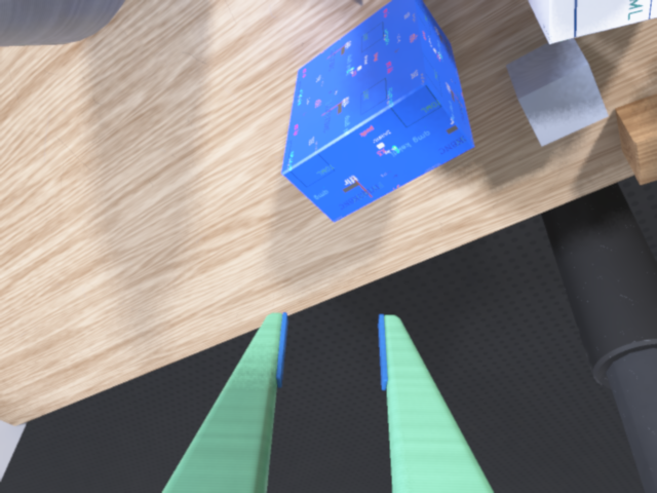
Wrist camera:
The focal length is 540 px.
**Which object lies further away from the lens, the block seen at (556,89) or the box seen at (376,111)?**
the block

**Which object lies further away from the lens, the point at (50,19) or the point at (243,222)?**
the point at (243,222)

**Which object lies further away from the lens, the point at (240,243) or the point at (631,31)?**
the point at (240,243)

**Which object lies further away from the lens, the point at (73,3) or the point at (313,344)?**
the point at (313,344)

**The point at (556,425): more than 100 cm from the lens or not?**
yes

